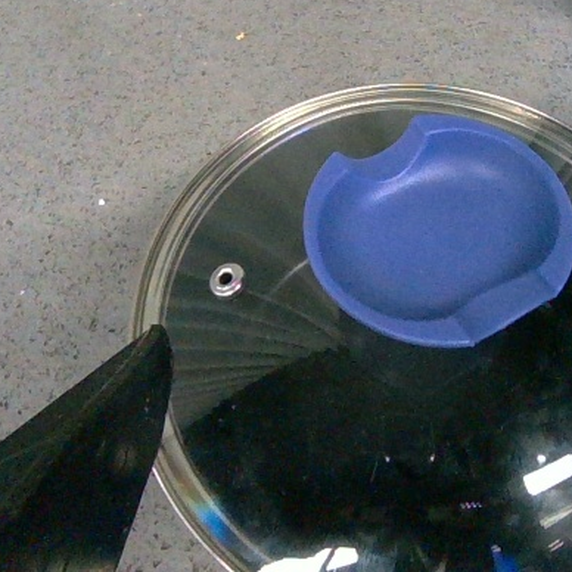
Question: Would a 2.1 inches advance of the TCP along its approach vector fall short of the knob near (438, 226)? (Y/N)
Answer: N

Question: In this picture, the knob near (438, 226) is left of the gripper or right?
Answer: Right

